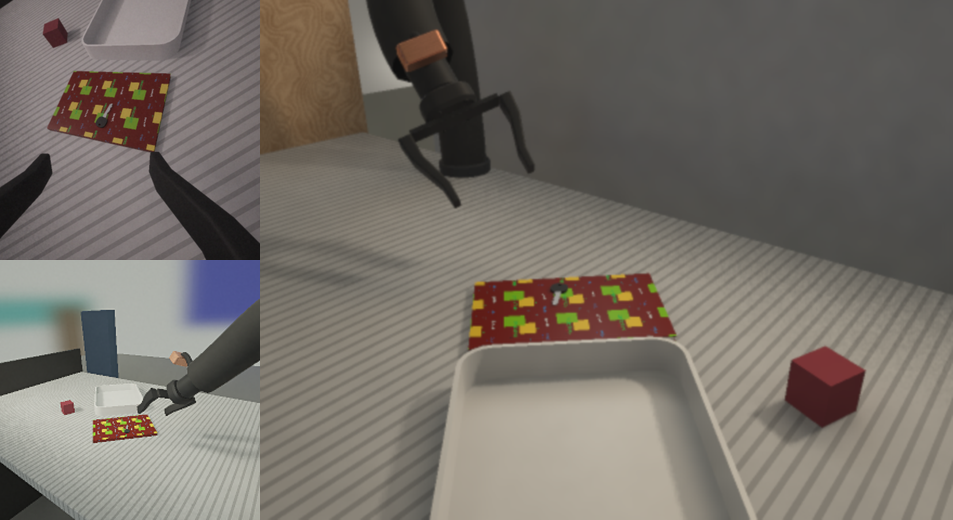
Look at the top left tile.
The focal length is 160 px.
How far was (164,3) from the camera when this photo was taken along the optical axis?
1.216ft

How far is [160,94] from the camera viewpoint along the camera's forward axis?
0.274 meters

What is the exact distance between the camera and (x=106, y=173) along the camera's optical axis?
252 millimetres

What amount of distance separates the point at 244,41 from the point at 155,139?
22.7 cm

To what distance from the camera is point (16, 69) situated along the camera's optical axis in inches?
16.29

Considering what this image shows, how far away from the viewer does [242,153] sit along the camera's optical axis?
0.226 m

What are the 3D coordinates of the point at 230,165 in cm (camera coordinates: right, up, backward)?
(12.4, -4.4, -22.4)

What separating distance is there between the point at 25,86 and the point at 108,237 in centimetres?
37.5

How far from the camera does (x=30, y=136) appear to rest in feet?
1.024

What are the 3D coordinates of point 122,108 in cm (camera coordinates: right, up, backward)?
(-1.5, 3.8, -28.0)

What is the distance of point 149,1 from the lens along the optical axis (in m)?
0.388

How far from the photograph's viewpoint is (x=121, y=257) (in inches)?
8.20

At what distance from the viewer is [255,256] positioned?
68mm

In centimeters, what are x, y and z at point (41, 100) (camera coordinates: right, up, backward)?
(-20.1, 6.7, -34.5)
